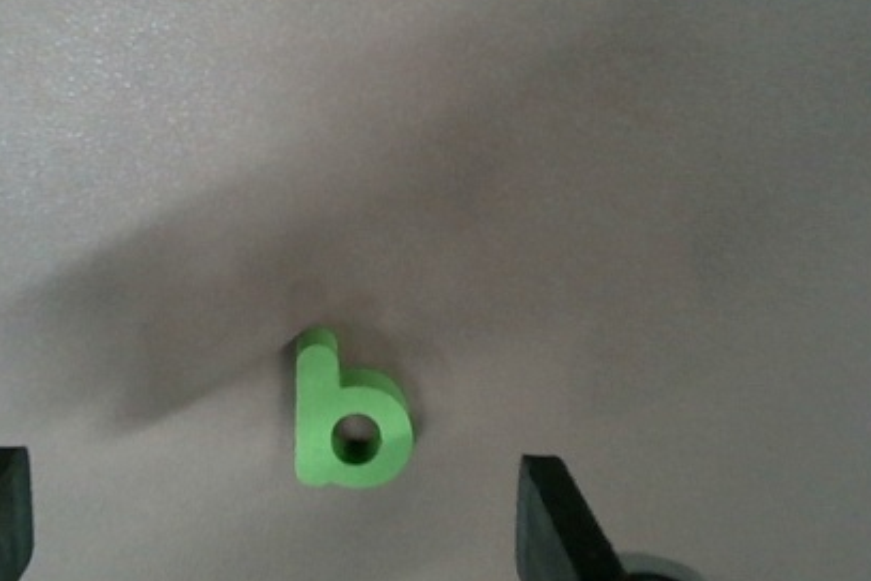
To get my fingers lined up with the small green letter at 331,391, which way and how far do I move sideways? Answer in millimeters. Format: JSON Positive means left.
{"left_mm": -11}
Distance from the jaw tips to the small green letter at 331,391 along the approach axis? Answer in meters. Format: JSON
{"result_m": 0.007}
